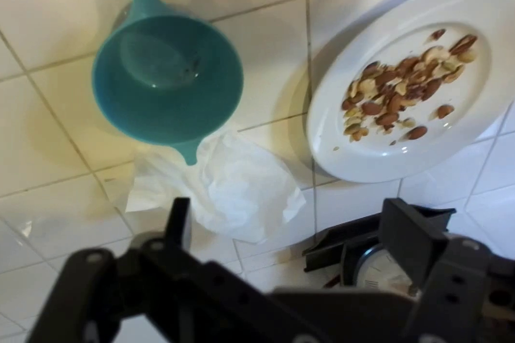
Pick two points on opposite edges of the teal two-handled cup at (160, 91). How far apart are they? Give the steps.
True size ~ 9.8 cm
Edges: (136, 138), (198, 20)
Size in the image = sqrt((198 - 136)**2 + (138 - 20)**2) = 133 px
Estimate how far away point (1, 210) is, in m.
0.359
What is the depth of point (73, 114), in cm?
30.1
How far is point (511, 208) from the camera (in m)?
0.539
